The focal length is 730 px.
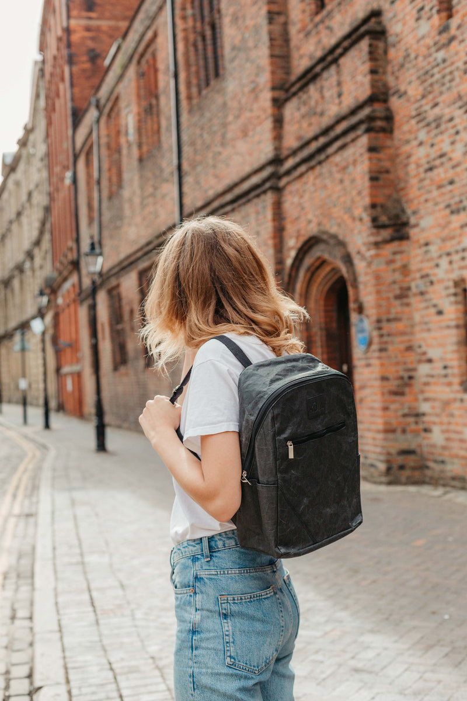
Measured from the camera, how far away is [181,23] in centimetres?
1582

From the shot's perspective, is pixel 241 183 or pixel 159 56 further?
pixel 159 56

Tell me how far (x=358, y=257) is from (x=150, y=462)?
5928mm

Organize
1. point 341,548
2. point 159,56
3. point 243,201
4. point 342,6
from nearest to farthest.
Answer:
point 341,548, point 342,6, point 243,201, point 159,56

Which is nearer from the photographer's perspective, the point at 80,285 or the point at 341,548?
the point at 341,548

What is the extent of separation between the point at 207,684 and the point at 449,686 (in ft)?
7.21

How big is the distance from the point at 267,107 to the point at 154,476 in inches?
237

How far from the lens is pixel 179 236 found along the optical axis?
1819 millimetres

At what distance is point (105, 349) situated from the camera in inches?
933

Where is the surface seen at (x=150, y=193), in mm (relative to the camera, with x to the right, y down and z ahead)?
(-2113, -4024, 18547)

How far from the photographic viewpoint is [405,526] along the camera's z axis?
656 cm

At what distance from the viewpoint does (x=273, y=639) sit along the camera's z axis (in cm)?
171

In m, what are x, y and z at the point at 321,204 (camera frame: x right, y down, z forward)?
(1.23, -2.02, 10.08)

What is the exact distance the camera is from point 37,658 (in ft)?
13.0

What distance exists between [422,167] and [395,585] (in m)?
5.16

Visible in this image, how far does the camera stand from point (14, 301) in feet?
178

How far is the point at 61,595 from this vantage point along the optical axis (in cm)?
512

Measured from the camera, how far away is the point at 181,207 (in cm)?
1611

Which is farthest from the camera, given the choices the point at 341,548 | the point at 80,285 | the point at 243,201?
the point at 80,285

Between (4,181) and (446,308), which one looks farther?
(4,181)

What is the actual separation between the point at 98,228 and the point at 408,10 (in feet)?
56.9

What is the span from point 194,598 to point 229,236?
2.87 feet

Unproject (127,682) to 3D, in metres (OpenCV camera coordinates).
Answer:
(-0.53, 1.66, 3.62)
